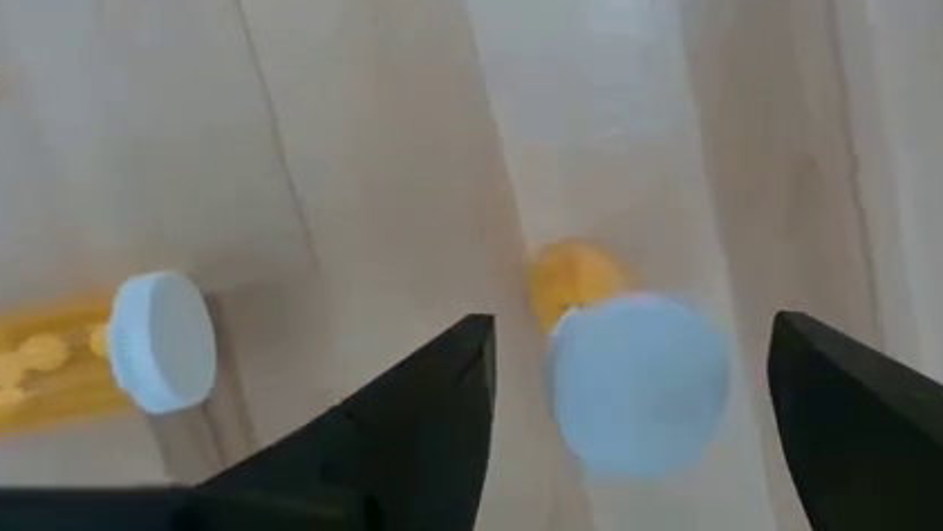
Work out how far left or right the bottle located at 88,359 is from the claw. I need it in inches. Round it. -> Left by 4 inches
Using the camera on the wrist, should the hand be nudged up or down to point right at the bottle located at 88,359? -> Down
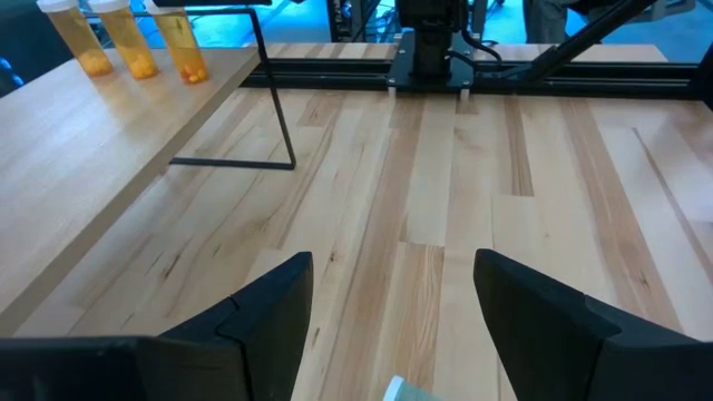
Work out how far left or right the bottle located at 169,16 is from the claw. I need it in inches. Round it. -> Left by 6 inches
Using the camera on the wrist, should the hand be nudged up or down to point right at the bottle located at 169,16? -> Up
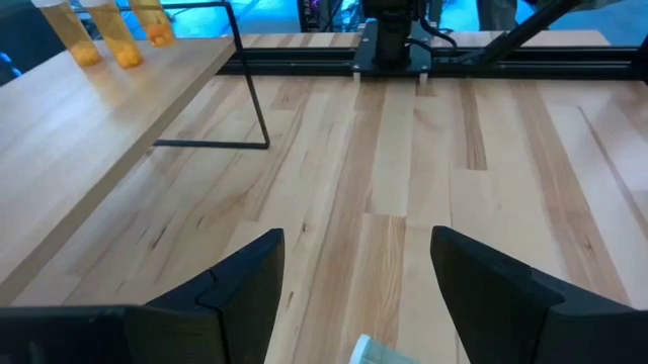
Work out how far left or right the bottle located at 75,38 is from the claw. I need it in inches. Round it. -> Left by 10 inches
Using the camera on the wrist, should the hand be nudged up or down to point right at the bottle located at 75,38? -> Up
